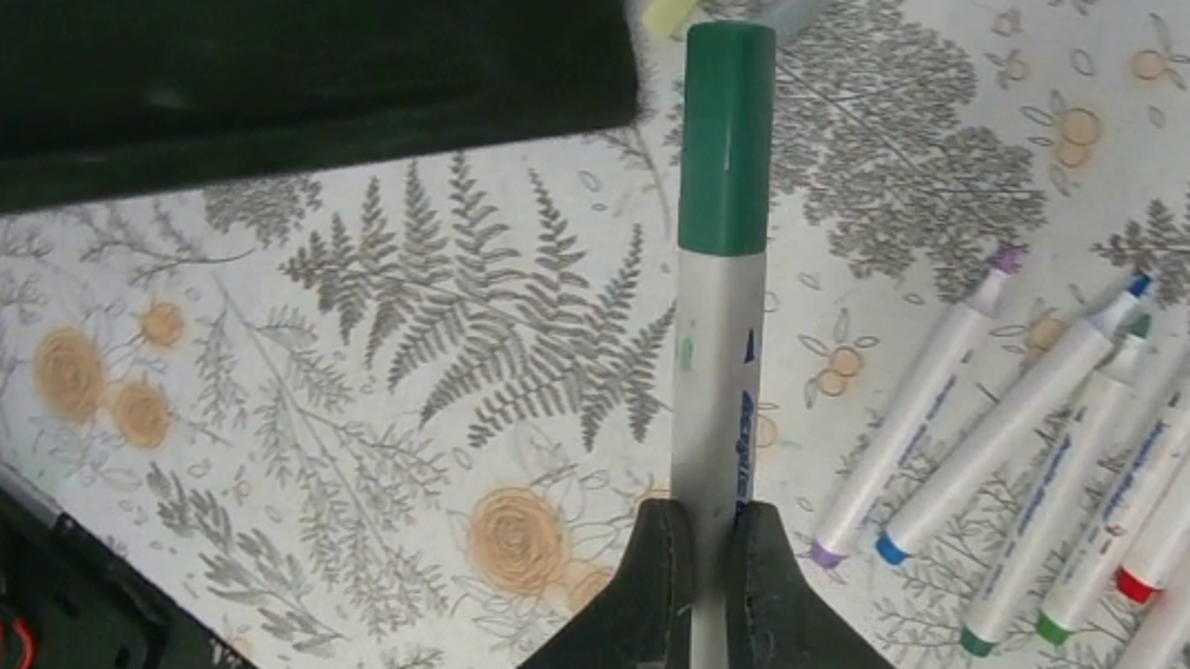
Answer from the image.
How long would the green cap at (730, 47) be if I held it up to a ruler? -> 30 mm
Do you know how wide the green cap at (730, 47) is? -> 12 mm
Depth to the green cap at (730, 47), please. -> 124 mm
